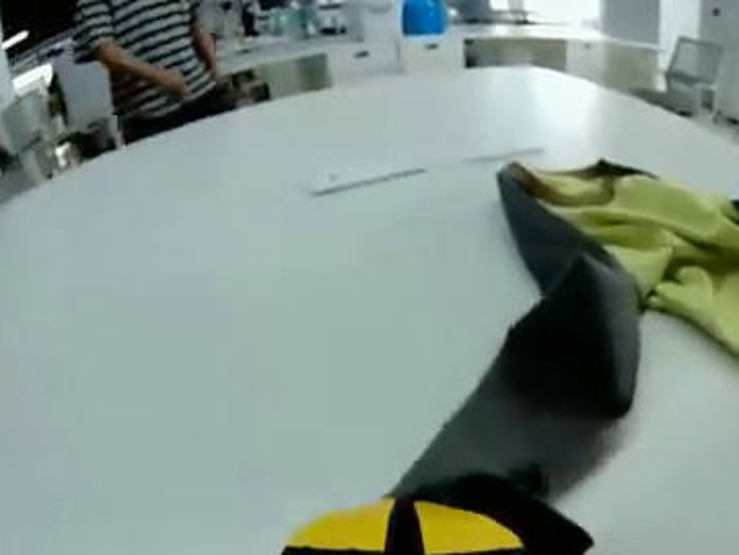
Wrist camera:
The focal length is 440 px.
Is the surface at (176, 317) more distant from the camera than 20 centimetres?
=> yes
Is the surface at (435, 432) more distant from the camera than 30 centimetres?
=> no
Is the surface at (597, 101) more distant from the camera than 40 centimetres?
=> yes
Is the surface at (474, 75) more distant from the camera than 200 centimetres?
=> no
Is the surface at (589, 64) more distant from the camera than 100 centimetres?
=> yes
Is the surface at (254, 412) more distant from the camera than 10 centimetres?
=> yes
